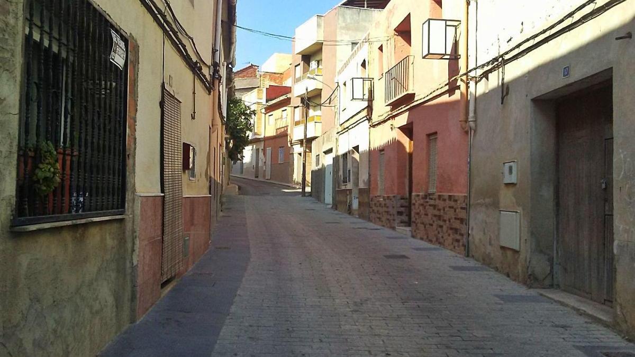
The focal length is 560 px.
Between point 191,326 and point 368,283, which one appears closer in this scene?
point 191,326

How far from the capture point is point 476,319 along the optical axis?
6.15m

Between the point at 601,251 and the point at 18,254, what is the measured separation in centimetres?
618

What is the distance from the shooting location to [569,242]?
24.5ft

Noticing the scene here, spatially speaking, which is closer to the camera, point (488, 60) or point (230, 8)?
point (488, 60)

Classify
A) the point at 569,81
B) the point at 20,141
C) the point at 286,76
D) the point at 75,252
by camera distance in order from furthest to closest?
1. the point at 286,76
2. the point at 569,81
3. the point at 75,252
4. the point at 20,141

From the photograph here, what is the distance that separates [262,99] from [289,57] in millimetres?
8631

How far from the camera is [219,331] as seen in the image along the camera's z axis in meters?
5.48

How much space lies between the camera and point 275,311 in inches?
249

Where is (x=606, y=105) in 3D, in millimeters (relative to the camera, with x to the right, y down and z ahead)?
(3479, -880, 6719)

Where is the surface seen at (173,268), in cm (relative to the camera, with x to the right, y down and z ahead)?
(-190, 118, 734)

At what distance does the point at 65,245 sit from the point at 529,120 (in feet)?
20.8

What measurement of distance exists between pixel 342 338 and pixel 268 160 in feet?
135

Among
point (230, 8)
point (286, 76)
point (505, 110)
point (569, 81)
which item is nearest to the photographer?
point (569, 81)

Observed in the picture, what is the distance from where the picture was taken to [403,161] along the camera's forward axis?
15.3 m

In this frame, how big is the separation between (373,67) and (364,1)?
45.6ft

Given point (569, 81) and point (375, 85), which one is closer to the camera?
point (569, 81)

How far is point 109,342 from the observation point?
193 inches

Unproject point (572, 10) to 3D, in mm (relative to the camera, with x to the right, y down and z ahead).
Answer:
(3094, -2037, 6770)

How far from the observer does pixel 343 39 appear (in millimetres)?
28766

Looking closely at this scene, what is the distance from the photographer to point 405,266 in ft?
31.2

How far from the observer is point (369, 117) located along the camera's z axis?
18219 mm

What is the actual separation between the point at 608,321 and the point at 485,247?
372 cm
